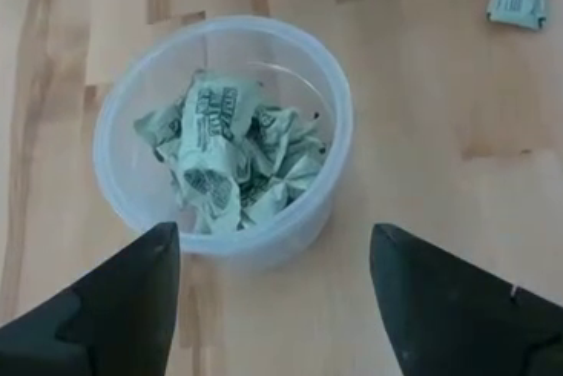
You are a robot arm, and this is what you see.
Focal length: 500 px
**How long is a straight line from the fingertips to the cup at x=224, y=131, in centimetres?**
11

